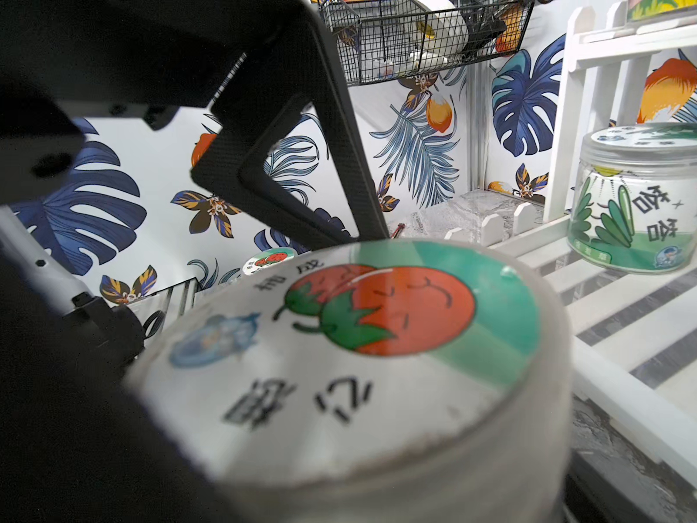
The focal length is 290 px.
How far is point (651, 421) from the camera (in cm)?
12.8
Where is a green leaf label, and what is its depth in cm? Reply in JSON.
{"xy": [642, 199], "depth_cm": 20.0}
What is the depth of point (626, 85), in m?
0.252
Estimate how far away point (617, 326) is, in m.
0.184
